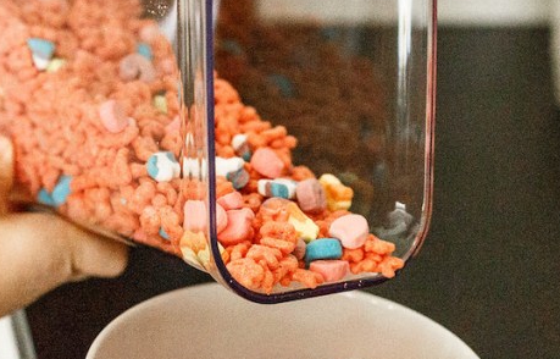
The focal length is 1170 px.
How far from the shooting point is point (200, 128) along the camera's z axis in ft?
2.15

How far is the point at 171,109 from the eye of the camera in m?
0.70

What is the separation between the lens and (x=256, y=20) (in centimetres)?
99

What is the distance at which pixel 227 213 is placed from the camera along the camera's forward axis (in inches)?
26.8

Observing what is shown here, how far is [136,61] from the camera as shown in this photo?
749 millimetres

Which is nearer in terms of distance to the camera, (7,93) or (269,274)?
(269,274)

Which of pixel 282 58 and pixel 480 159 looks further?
pixel 480 159

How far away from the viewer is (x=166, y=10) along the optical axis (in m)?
0.71

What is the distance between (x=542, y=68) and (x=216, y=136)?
0.78m

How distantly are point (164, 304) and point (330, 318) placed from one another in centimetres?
11

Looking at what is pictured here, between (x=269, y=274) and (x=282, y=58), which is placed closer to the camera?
(x=269, y=274)

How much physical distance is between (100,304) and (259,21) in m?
0.27

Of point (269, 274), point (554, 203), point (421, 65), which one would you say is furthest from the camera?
point (554, 203)

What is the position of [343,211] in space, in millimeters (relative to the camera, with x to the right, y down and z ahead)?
(41, 21, 754)

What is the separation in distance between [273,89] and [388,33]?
0.43 feet

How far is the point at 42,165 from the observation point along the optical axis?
84cm

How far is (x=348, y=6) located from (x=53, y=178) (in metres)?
0.25

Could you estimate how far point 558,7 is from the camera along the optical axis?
1283 millimetres

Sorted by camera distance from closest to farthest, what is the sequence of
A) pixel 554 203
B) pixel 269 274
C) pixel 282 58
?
1. pixel 269 274
2. pixel 282 58
3. pixel 554 203

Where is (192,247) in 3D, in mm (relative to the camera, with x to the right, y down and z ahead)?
(-51, 39, 679)

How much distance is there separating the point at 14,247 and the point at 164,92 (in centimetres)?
19

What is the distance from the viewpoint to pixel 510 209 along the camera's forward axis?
1.15m

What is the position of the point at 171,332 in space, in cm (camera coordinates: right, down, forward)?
(-7, 10, 78)
